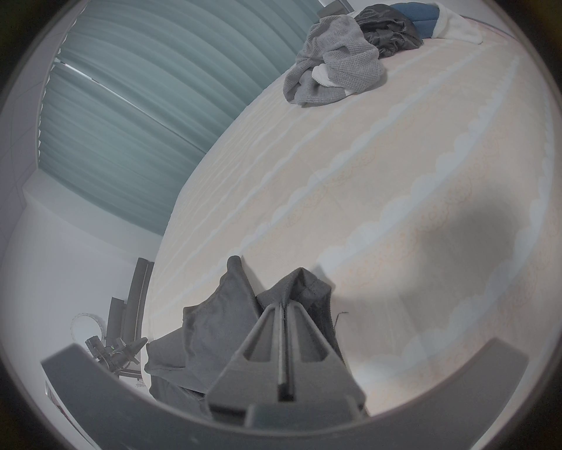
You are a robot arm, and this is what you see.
Q: In this picture, how far from the camera is the spot at pixel (400, 288)?
[A] 11.5 cm [B] 7.1 cm
A: B
Q: Pick the farther one: the spot at pixel (337, 168) or the spot at pixel (217, 113).
[A] the spot at pixel (337, 168) [B] the spot at pixel (217, 113)
A: B
Q: depth of the spot at pixel (409, 302)
[A] 19.1 cm [B] 6.4 cm [C] 11.1 cm [D] 32.9 cm
A: B
